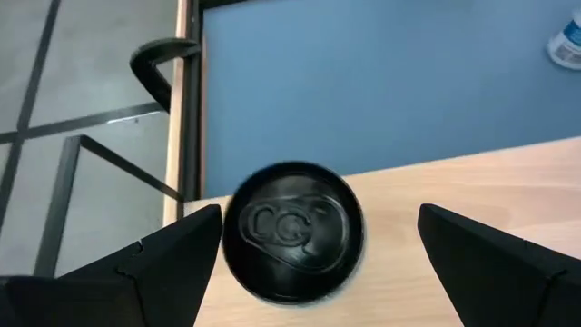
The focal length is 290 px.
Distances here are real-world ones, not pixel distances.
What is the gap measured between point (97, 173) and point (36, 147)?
0.459 metres

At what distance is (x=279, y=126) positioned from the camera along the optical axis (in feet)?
1.259

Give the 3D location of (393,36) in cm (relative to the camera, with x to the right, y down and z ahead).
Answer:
(14.6, -18.9, 42.5)

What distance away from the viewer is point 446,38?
41.0 centimetres

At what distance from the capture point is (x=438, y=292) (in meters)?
0.244

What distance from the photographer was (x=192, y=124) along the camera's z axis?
0.382 metres

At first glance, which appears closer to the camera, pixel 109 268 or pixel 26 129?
pixel 109 268

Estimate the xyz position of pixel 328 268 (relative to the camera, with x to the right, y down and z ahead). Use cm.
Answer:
(1.3, 3.7, 10.8)

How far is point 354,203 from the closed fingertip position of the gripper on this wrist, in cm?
1.5

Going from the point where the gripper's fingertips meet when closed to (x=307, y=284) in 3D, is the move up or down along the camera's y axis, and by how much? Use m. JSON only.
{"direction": "down", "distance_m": 0.024}

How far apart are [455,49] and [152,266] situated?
45.9 cm

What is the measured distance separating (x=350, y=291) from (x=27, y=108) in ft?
7.317

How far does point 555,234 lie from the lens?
9.83 inches

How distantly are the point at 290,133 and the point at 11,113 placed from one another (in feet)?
6.990

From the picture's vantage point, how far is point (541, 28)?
39.4cm

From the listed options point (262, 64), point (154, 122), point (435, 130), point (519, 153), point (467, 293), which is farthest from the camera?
point (154, 122)

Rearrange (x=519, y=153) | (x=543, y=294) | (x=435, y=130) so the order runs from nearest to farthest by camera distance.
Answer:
1. (x=543, y=294)
2. (x=519, y=153)
3. (x=435, y=130)

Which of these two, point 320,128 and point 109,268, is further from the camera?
point 320,128

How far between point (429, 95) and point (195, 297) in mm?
374

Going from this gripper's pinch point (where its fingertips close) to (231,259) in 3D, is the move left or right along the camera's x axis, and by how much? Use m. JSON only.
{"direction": "left", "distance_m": 0.033}

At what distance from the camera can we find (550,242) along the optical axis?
24.8 centimetres

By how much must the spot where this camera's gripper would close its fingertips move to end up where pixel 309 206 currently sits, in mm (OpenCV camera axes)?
(-4, -4, 5)

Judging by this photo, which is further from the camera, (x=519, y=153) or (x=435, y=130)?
(x=435, y=130)

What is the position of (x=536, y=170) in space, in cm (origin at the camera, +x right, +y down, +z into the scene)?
(22.8, 0.3, 27.3)

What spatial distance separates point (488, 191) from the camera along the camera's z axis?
10.65 inches

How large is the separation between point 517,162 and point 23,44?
9.205 feet

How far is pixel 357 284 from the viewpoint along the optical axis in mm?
253
